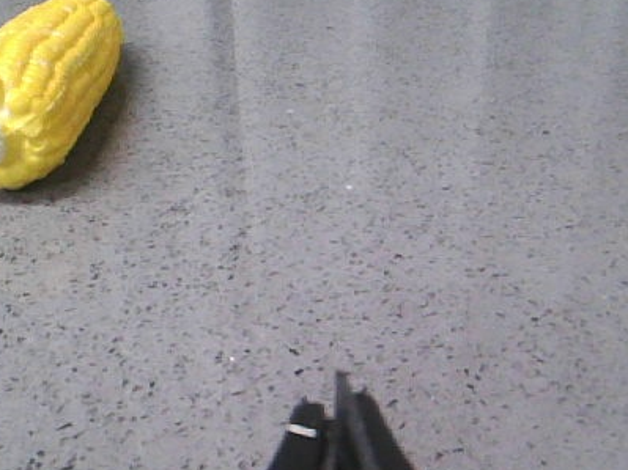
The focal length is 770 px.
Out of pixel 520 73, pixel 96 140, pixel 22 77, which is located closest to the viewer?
pixel 22 77

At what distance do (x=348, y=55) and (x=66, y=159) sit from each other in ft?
0.587

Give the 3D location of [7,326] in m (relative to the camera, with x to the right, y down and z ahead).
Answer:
(-0.092, 0.027, 0.235)

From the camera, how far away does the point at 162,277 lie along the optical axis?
25.6cm

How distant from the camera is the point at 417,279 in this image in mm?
254

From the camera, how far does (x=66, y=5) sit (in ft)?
1.175

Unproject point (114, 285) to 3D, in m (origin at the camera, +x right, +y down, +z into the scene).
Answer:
(-0.065, 0.016, 0.252)

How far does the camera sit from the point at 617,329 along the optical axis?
0.759 ft

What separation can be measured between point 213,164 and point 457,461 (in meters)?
0.178

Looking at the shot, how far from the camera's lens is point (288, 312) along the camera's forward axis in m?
0.239

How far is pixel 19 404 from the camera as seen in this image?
0.206 meters

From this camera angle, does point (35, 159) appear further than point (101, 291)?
Yes

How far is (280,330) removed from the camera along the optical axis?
0.232 metres

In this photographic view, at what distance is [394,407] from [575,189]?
0.145 metres

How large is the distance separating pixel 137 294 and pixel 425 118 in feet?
0.575

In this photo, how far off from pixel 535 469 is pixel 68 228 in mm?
181

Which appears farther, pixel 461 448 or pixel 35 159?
pixel 35 159

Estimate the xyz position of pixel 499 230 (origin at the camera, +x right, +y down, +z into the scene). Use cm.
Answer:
(6.7, -0.2, 27.9)

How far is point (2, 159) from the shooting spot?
285 millimetres

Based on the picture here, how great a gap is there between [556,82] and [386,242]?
0.183 meters

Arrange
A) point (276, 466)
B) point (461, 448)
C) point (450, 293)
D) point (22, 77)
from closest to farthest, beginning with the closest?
point (276, 466)
point (461, 448)
point (450, 293)
point (22, 77)

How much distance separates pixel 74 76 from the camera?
313mm
